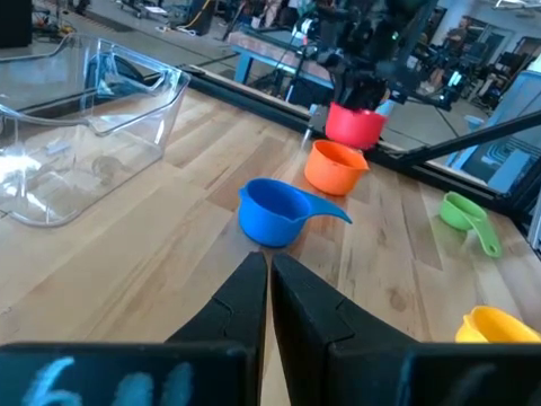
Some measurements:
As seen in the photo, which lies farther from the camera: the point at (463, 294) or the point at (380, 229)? the point at (380, 229)
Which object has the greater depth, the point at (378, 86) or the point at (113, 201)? the point at (378, 86)
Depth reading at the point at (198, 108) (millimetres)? 685mm
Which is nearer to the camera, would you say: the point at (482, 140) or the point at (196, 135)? the point at (196, 135)
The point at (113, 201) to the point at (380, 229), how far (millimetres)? 351mm
